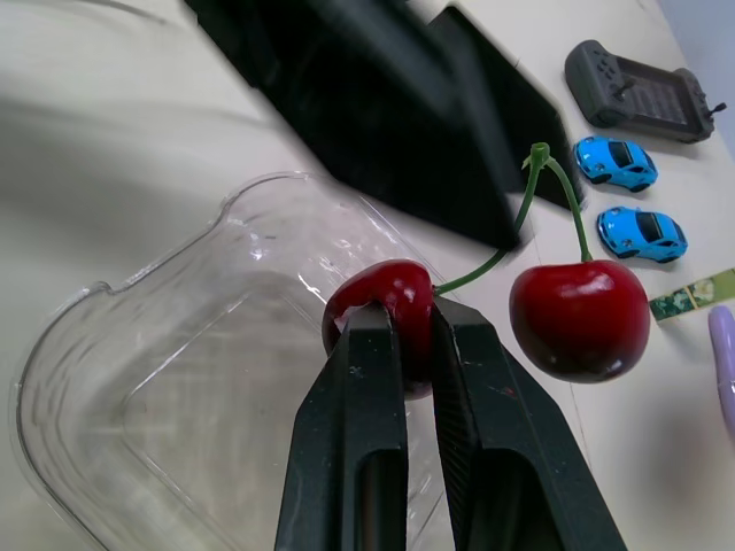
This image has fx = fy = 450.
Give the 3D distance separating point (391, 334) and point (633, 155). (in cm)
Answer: ~43.0 centimetres
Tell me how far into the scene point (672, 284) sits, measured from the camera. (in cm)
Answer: Approximately 40.1 centimetres.
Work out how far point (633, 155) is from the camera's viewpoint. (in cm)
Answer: It's about 41.0 centimetres away.
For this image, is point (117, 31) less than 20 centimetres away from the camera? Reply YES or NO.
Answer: NO.
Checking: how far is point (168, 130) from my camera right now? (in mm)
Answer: I'd estimate 264 millimetres.
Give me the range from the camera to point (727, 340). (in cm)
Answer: It's 37.5 centimetres away.
